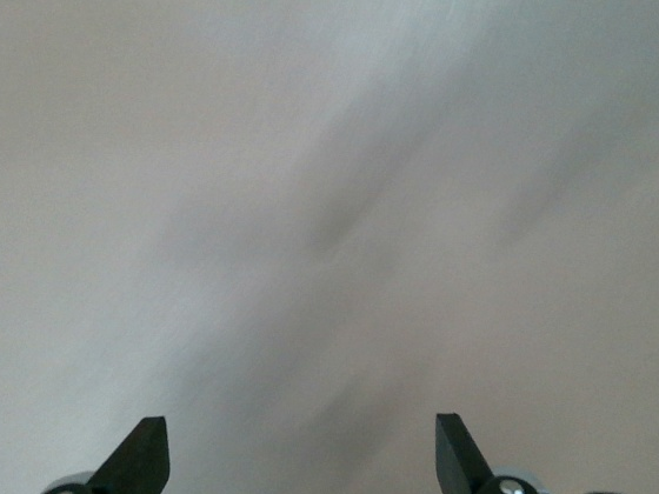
In this photo, of the point at (x=191, y=449) and the point at (x=385, y=149), the one closer to the camera is the point at (x=385, y=149).
In this photo, of the point at (x=545, y=133) and the point at (x=272, y=480), the one closer to the camera is the point at (x=545, y=133).
The point at (x=272, y=480) and the point at (x=385, y=149) sit about 8.3 inches from each other.
